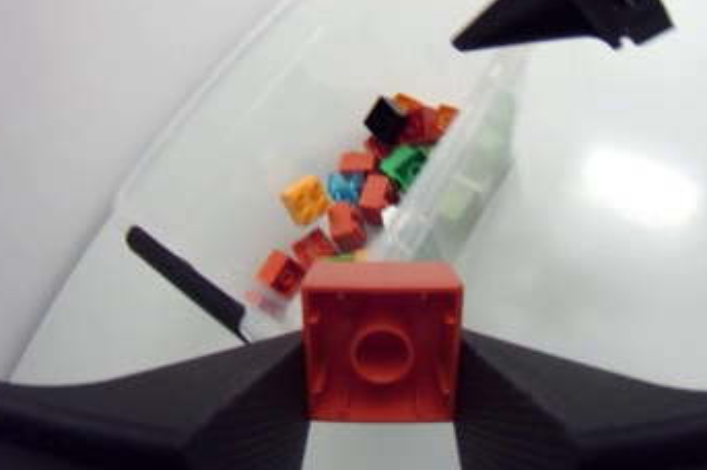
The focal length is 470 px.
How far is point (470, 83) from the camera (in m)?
0.392
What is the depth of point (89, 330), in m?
0.451
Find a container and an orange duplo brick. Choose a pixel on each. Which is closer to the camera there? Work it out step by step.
Container: at (347, 44), depth: about 38.5 cm
Orange duplo brick: at (384, 308), depth: about 9.5 cm
Compare the depths: 9.5 < 38.5
Answer: orange duplo brick
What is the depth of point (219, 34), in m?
0.571
